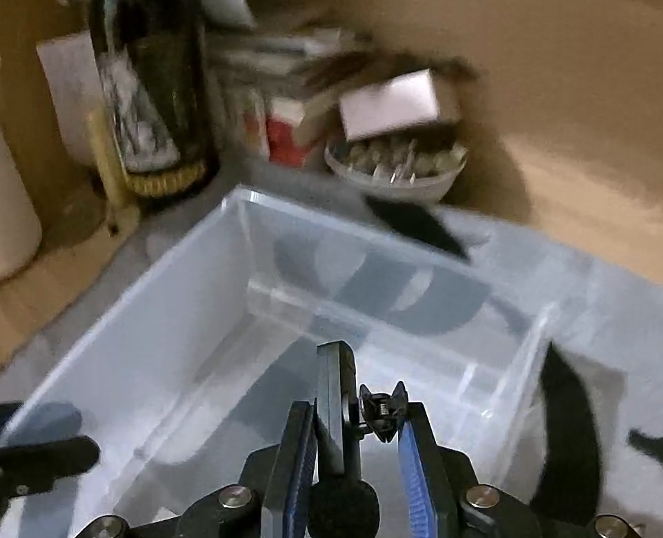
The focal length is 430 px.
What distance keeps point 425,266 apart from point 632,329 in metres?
0.17

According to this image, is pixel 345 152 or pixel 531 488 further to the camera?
pixel 345 152

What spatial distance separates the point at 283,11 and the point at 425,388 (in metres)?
0.31

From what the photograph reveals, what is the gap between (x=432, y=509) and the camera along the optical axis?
0.07m

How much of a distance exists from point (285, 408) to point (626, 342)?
0.22 meters

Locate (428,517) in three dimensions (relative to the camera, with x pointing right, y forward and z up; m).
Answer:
(0.019, 0.072, -0.049)

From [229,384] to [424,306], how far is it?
4.31 inches

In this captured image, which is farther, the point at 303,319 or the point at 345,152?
the point at 345,152

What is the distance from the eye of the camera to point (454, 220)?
29.5 centimetres

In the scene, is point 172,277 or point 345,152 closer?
point 172,277

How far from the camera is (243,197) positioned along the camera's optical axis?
0.688ft

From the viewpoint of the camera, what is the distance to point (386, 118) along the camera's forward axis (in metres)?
0.29

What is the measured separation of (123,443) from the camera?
185 millimetres

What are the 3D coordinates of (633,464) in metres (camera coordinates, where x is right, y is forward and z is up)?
(0.161, 0.167, -0.100)

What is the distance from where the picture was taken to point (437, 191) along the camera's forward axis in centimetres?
30.2

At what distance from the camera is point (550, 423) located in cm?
19.2

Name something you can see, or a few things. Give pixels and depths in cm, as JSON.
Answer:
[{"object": "bin", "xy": [239, 216], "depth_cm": 21.5}, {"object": "small mount", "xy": [340, 408], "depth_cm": 11.3}]

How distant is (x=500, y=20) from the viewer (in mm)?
263
